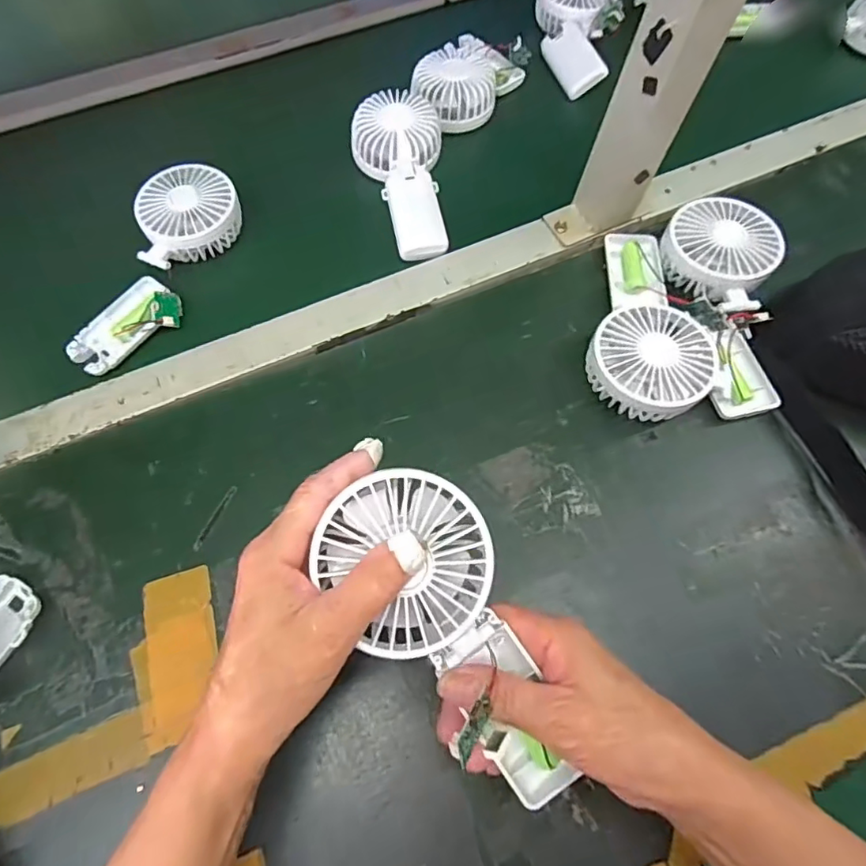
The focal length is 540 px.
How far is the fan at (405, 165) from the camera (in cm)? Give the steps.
Opposite edges: (392, 89), (404, 261)
Actual span ≈ 16.4 cm
Apparent span = √((404 − 392)² + (261 − 89)²) = 172 px
Depth = focal length × actual span ÷ apparent span = 540 × 16.4 ÷ 172 = 51.5 cm
